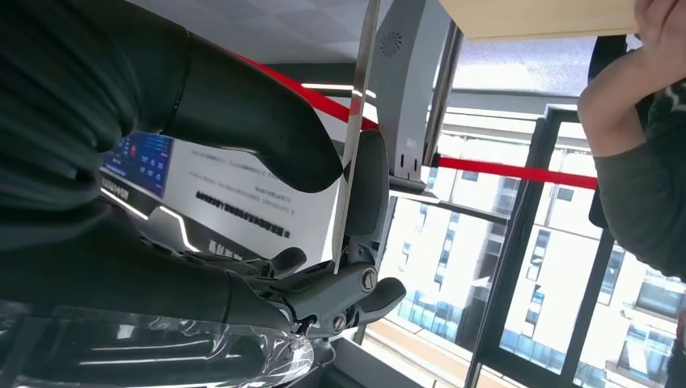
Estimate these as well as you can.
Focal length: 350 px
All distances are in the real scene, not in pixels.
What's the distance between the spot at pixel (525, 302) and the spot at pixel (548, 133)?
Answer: The distance is about 150 cm.
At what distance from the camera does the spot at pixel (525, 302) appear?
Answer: It's about 309 cm away.
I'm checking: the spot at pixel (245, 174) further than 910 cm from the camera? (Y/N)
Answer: N
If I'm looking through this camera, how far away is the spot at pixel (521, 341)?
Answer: Looks like 307 cm.
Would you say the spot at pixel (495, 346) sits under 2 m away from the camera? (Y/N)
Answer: N
